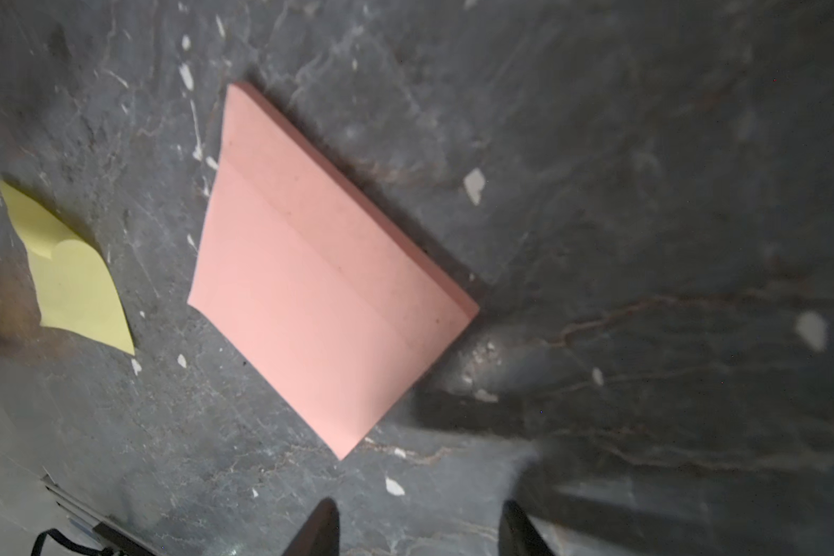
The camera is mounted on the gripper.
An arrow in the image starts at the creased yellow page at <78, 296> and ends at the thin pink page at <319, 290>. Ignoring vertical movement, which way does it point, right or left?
Right

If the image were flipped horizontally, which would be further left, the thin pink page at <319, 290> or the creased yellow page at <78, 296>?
The thin pink page

